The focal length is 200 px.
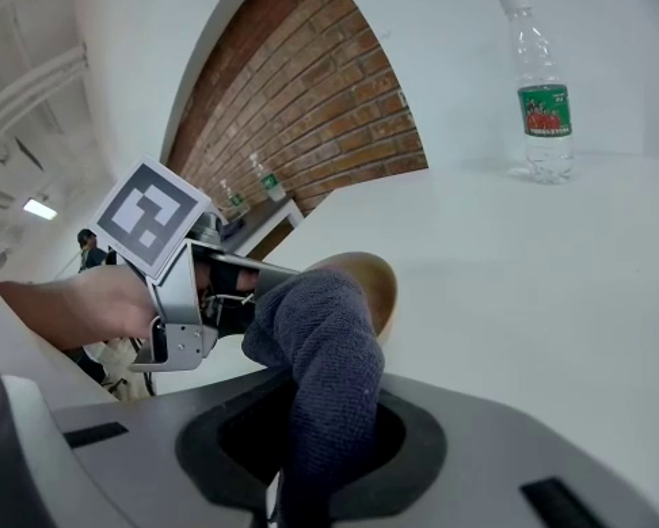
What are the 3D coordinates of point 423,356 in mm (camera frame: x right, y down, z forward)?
(72, 69, 141)

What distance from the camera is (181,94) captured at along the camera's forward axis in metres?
0.601

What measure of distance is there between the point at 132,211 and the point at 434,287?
9.51 inches

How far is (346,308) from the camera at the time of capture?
94 mm

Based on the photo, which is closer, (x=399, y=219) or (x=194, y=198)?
(x=194, y=198)

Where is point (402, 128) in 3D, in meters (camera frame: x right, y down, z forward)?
(0.203, -0.370, 0.487)

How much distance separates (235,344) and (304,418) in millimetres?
223

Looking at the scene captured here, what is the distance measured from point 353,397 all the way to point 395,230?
246 millimetres

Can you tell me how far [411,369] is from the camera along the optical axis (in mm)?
138

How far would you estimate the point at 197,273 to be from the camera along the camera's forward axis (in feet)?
0.411

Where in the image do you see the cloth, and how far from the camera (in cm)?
(330, 337), 8.3 cm

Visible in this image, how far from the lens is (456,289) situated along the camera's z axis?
0.168 metres

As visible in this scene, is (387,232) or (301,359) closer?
(301,359)

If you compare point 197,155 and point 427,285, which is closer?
point 427,285

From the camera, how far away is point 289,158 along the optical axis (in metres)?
0.758

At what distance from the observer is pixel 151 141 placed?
0.946 m

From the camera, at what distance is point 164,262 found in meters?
0.097

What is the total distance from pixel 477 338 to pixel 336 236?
9.97 inches
